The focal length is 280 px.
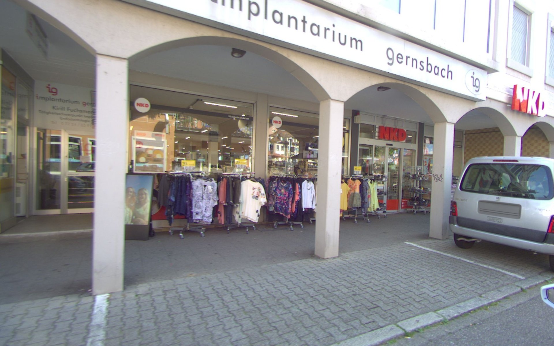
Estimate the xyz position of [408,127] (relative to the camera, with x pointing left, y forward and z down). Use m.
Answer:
(-4.76, 10.42, -1.66)

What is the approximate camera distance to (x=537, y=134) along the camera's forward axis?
32.4ft

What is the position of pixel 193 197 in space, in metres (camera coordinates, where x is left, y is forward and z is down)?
(1.73, 5.71, 0.43)

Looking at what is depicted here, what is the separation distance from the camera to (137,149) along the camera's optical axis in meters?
6.07

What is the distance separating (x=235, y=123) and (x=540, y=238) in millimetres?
9563

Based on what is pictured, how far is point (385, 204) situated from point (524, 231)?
18.2ft

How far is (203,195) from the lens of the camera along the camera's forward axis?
5.76m

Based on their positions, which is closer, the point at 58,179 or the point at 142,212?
the point at 142,212

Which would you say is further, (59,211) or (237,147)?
(237,147)

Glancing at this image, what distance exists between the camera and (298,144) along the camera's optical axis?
64.8 feet

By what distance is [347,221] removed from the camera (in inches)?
308

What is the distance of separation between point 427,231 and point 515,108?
14.1ft

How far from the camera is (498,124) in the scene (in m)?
8.00

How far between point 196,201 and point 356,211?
5.50 meters

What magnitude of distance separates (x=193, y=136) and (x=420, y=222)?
13.5 m

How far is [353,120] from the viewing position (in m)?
8.93

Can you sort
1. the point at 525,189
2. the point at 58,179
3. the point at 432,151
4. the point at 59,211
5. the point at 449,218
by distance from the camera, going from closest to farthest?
the point at 525,189 < the point at 449,218 < the point at 432,151 < the point at 59,211 < the point at 58,179

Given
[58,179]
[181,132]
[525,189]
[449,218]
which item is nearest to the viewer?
[525,189]

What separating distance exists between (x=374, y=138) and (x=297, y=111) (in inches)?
117

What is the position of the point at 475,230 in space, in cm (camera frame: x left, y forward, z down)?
(-356, 515, 97)

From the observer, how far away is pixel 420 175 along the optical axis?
9.88 metres

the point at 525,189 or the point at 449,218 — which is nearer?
the point at 525,189

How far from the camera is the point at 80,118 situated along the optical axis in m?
7.39
